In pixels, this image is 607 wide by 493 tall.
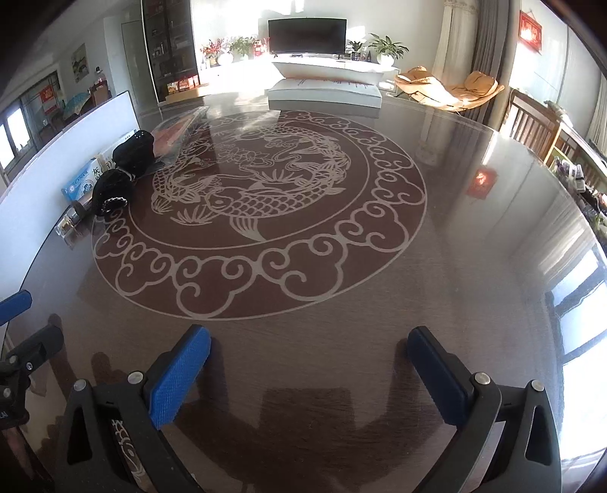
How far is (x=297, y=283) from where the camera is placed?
134 mm

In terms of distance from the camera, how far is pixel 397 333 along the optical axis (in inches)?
4.56

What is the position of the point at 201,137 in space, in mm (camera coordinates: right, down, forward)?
(-146, -169, 264)

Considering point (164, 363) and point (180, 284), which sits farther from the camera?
point (180, 284)

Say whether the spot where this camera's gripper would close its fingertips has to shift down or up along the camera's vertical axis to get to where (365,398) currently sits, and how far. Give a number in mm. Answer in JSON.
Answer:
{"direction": "down", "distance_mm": 30}

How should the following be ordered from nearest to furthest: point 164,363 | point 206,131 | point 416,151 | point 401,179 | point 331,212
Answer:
point 164,363 < point 331,212 < point 401,179 < point 416,151 < point 206,131

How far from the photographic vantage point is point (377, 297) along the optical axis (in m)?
0.129

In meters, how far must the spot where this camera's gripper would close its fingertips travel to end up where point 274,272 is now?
0.038

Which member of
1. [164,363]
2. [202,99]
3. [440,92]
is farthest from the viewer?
[440,92]

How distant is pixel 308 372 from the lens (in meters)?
0.105

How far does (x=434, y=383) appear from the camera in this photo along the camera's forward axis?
7.7 centimetres

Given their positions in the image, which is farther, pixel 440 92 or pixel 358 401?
pixel 440 92

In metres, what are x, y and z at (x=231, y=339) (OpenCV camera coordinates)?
(-0.040, 0.041, 0.114)

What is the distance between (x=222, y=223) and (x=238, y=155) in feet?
0.347

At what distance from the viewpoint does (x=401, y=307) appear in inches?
4.92

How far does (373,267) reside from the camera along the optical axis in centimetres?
14.1

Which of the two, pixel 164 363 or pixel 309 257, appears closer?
pixel 164 363

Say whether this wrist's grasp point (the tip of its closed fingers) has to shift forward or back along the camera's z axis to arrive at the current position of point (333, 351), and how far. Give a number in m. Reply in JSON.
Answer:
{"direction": "back", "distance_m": 0.018}

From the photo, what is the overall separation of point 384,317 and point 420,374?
0.128 ft

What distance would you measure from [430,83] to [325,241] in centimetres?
184.0

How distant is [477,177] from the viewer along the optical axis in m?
0.218

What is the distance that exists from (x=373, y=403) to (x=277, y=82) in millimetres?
520

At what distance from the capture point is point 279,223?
16.2 centimetres

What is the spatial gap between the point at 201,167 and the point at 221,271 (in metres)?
0.141

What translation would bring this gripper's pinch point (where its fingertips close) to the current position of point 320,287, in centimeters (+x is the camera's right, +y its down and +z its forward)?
(0.6, -2.1, 0.4)

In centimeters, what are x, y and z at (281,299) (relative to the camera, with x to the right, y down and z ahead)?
(-1.4, 2.1, 12.9)

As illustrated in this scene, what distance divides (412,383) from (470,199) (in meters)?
0.190
